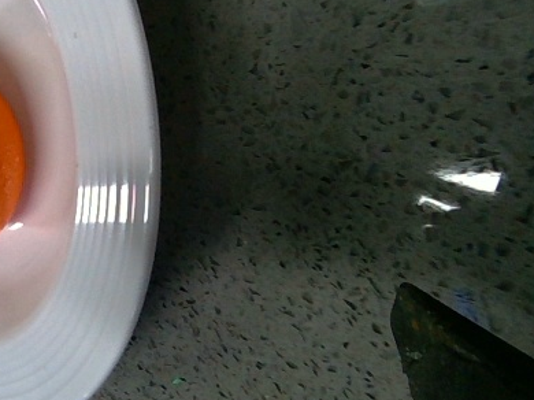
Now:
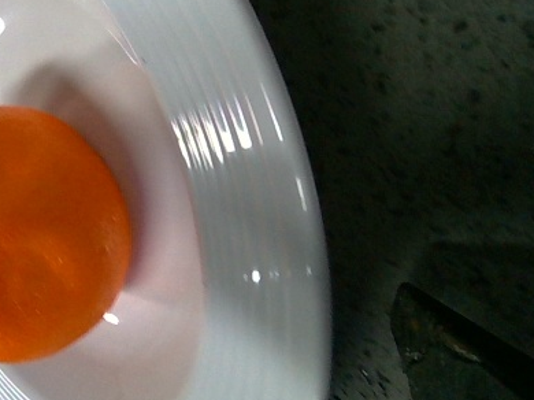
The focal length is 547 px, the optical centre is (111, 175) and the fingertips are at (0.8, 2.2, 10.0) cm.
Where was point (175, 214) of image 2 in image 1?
[62, 151]
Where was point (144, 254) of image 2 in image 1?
[33, 186]
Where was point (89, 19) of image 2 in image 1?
out of view
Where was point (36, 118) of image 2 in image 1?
out of view
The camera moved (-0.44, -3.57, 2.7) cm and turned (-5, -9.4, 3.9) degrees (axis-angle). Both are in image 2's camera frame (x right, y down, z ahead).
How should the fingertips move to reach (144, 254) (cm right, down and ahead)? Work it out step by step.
Match in image 1: (33, 186)
Lens distortion: small
With the camera's turn undone = (33, 186) rotated by (5, 9.4, -3.9) degrees = (122, 140)
Parallax in y = 140 - 254 = -114 px
Pixels from centre = 140 - 175 = -35 px
Depth = (focal length * move down - pixels from centre * move ahead) / parallax = (547 * (-3.57) - (-35) * 2.7) / (-114) = (-1952.79 - (-94.5)) / (-114) = -1858.29 / (-114) = 16.3 cm
Right of the camera = (x - centre x) * depth / focal length = (144 - 111) * 16.3 / 547 = 1.0 cm
Down from the camera = (y - centre y) * depth / focal length = (254 - 175) * 16.3 / 547 = 2.4 cm
From the fingertips = (right, down, depth) - fingertips = (1.0, 2.4, 16.3) - (0.8, 2.2, 10.0) = (0.2, 0.2, 6.3) cm
Would closing now pinch that exact spot? no
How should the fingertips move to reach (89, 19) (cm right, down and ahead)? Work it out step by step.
Match in image 1: out of view, so can't triangulate
Depth by eye: about 14.5 cm
Right of the camera = (x - centre x) * depth / focal length = (89 - 111) * 14.5 / 547 = -0.6 cm
Down from the camera = (y - centre y) * depth / focal length = (19 - 175) * 14.5 / 547 = -4.1 cm
From the fingertips = (right, down, depth) - fingertips = (-0.6, -4.1, 14.5) - (0.8, 2.2, 10.0) = (-1.4, -6.3, 4.5) cm
Would closing now pinch that exact spot? no
